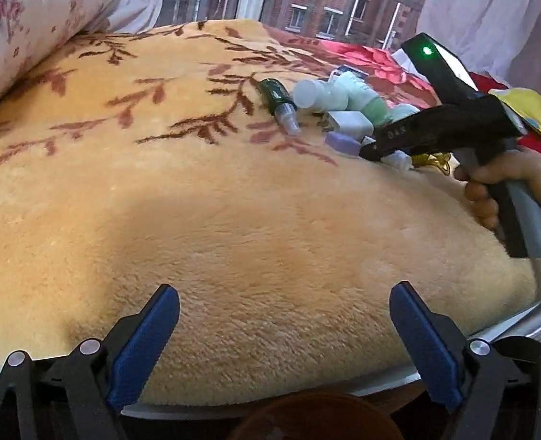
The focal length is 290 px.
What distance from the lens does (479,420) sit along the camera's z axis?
1.61 inches

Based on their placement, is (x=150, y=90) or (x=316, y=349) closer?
(x=316, y=349)

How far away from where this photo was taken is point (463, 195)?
9.36 inches

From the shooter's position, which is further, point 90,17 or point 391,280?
point 90,17

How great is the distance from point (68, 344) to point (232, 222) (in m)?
0.108

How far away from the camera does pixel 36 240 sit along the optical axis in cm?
11.7

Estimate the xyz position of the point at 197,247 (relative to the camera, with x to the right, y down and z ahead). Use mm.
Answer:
(-37, 14, 144)

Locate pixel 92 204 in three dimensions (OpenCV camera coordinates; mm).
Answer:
(-102, -8, 147)

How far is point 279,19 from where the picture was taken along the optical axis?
0.669m

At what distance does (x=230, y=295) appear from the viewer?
0.133 m

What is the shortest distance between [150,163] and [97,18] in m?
0.517

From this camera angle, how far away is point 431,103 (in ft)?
1.774

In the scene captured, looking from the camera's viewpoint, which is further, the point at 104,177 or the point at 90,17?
the point at 90,17

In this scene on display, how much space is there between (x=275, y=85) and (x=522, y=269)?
12.45 inches

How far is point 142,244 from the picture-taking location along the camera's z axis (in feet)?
0.449

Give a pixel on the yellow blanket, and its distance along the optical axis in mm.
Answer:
[188, 211], 160 mm

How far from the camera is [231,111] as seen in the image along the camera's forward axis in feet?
0.972

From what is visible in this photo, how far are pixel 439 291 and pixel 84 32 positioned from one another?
0.705 m
